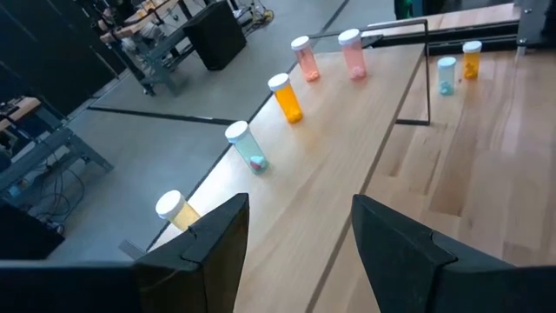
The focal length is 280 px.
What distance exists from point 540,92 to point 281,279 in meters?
0.485

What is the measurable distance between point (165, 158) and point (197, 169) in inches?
19.66

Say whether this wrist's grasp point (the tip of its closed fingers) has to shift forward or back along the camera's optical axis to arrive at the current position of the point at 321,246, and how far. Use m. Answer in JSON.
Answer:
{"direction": "forward", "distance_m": 0.124}

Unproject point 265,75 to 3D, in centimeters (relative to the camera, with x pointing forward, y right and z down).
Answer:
(280.9, -14.4, -83.4)

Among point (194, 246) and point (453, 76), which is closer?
point (194, 246)

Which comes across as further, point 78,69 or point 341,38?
point 78,69

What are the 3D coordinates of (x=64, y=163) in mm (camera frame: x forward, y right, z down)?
(2637, -2038, 48)

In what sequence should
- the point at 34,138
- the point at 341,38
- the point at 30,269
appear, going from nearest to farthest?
the point at 30,269 < the point at 341,38 < the point at 34,138

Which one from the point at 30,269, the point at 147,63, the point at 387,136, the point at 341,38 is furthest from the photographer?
the point at 147,63

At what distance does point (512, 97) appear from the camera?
43.9 cm

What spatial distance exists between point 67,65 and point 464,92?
4753 mm

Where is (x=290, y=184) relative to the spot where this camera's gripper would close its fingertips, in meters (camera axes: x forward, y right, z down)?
(0.185, 0.001, 0.008)

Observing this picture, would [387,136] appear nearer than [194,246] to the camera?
No

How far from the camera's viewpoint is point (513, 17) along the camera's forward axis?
1.806ft

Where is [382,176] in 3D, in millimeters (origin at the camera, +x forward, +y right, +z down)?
(434, 159, 28)

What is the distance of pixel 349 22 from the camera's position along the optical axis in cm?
289.2

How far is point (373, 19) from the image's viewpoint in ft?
8.894

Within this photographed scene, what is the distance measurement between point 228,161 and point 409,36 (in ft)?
1.760

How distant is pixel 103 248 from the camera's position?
193.9 centimetres

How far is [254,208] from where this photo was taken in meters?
0.292

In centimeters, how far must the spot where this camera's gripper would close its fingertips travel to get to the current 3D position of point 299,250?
14.1

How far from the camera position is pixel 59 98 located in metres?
3.816

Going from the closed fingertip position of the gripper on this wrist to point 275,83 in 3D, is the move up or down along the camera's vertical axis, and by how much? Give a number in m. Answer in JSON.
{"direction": "up", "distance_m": 0.109}

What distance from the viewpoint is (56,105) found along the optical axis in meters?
3.796

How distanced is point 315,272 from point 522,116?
0.407 metres

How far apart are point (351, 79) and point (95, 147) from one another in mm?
3653

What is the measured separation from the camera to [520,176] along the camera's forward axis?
1.154ft
